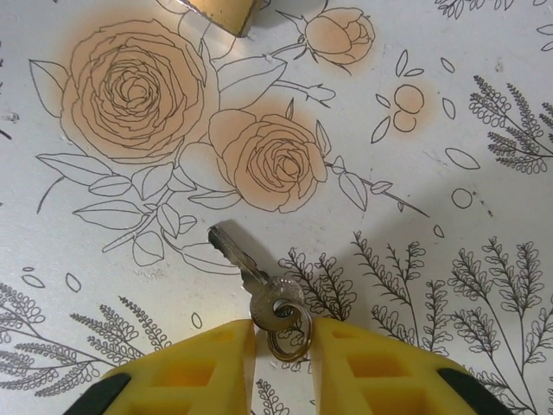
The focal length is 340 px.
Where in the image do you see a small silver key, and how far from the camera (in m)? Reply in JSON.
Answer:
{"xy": [251, 272], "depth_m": 0.092}

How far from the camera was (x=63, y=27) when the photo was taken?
0.287 ft

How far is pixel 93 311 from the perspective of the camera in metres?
0.090

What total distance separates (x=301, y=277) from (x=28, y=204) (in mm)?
76

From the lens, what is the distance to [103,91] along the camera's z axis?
0.089 meters

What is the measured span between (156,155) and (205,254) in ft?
0.097

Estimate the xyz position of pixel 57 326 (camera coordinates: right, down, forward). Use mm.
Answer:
(-60, 32, 90)

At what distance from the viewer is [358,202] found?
0.310 ft

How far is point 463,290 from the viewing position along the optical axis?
98mm

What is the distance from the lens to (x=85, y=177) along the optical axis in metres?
0.089

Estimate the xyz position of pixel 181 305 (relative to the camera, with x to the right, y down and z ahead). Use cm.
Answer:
(-2.7, 2.7, 9.2)

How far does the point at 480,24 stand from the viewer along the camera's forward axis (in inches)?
3.76

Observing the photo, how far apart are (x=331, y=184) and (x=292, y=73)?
3.2cm

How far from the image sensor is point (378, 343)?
0.074m

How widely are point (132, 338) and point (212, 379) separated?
0.040 metres
